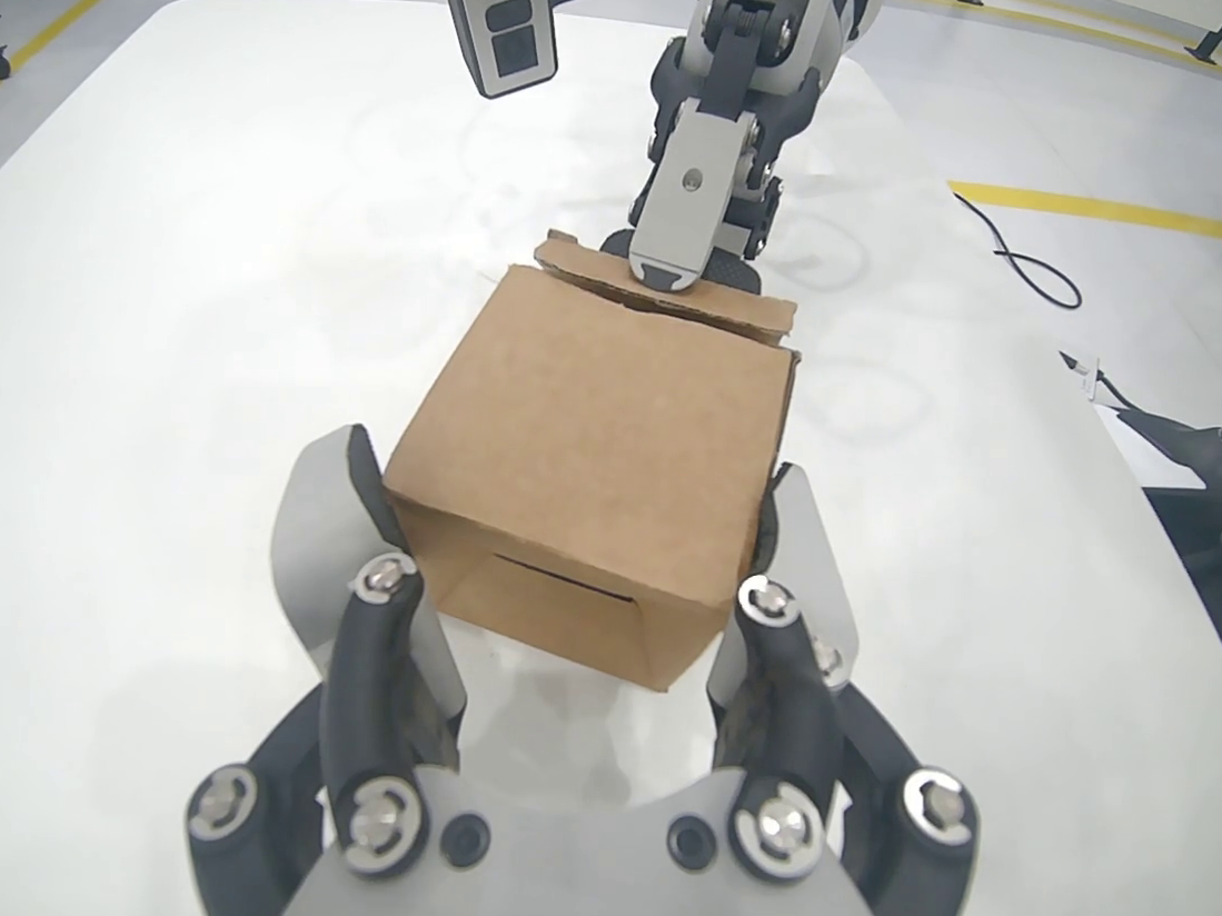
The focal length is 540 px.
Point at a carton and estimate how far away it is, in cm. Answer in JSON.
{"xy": [595, 414], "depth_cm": 12.2}
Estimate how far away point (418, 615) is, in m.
0.088
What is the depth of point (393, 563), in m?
0.090
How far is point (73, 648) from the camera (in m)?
0.158
